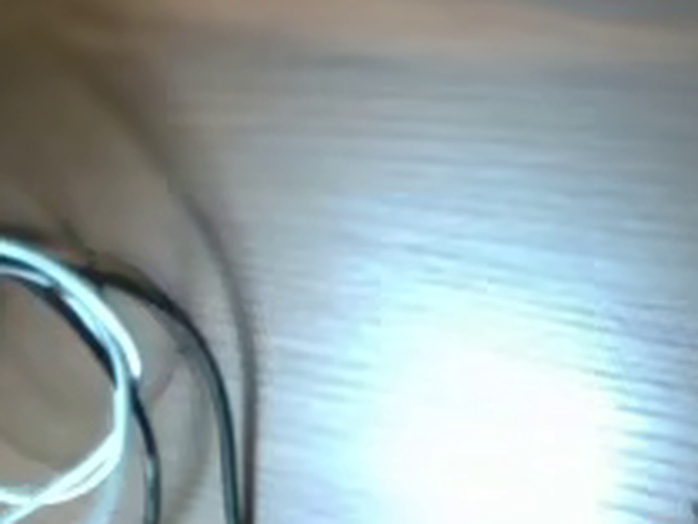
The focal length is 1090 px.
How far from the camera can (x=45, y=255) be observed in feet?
1.050

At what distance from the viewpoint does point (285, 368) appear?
0.993 ft

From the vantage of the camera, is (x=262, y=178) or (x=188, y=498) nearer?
(x=262, y=178)

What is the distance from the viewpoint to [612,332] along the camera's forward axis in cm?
26.5

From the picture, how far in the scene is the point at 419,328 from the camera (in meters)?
0.283

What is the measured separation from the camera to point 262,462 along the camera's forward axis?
1.043 feet

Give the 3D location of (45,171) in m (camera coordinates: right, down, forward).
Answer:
(-0.089, -0.026, 0.308)

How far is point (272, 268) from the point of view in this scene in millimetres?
292

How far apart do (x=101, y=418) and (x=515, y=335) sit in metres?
0.135

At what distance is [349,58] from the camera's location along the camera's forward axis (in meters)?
0.262

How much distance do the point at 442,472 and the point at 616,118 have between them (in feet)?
0.345

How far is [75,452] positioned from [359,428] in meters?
0.102

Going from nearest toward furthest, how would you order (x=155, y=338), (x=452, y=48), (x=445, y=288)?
(x=452, y=48) → (x=445, y=288) → (x=155, y=338)

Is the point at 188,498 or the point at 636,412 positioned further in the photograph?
the point at 188,498

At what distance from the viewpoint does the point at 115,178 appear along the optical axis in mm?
300

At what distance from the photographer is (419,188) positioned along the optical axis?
0.881ft

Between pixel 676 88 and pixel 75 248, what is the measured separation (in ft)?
0.557

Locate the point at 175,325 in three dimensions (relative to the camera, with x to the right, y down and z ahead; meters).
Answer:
(-0.050, 0.018, 0.312)

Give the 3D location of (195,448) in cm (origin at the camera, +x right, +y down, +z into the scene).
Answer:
(-4.6, 5.5, 32.6)

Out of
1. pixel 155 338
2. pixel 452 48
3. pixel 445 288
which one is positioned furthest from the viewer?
pixel 155 338

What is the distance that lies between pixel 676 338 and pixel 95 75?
15.9 cm

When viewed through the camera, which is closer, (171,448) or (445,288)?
(445,288)
